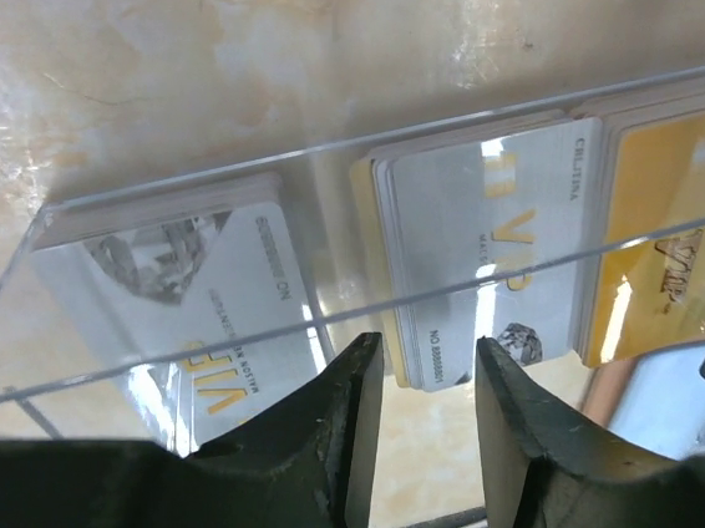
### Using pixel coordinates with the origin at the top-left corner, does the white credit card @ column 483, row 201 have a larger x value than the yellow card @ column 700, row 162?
No

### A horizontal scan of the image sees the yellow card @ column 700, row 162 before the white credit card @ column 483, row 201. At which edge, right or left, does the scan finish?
Left

